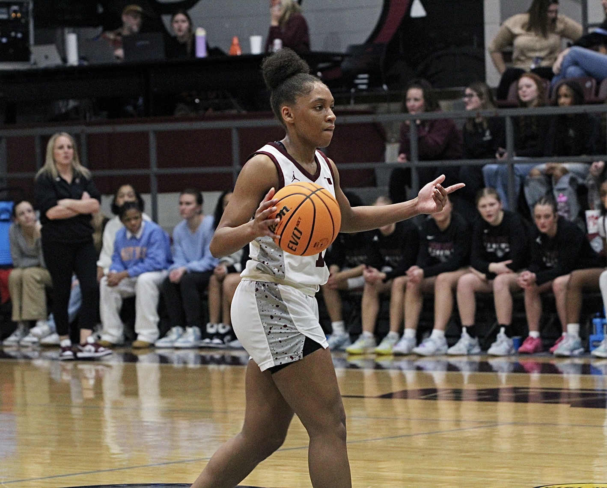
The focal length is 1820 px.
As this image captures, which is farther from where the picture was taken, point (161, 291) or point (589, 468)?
point (161, 291)

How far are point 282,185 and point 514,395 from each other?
554 cm

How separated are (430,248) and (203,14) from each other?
33.4 ft

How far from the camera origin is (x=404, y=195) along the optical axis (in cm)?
1643

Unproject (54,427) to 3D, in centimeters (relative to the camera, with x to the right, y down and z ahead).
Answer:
(-136, 100, 996)

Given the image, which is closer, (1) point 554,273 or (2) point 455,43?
(1) point 554,273

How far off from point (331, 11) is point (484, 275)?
30.1 feet

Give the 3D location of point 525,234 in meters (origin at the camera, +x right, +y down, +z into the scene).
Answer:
(1.82, -0.08, 14.87)

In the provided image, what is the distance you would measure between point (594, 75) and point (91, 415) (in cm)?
714

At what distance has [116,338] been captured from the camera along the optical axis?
56.4ft

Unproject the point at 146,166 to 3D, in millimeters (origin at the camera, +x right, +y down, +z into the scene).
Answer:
(-1662, -823, 19290)

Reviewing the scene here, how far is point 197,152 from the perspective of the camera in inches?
743

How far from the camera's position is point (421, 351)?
14.7 m

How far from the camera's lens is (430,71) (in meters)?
21.6

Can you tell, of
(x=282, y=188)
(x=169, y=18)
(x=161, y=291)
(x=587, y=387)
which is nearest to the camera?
(x=282, y=188)

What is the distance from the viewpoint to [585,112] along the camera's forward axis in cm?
1497

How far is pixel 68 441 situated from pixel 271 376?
365cm

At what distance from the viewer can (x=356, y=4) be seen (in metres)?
23.1

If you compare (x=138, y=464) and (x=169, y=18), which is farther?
(x=169, y=18)

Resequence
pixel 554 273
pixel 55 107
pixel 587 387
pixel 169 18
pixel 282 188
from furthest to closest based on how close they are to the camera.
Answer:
1. pixel 169 18
2. pixel 55 107
3. pixel 554 273
4. pixel 587 387
5. pixel 282 188

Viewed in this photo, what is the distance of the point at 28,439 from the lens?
934 centimetres

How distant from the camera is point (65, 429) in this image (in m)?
9.84

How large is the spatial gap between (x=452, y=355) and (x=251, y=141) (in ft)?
14.8
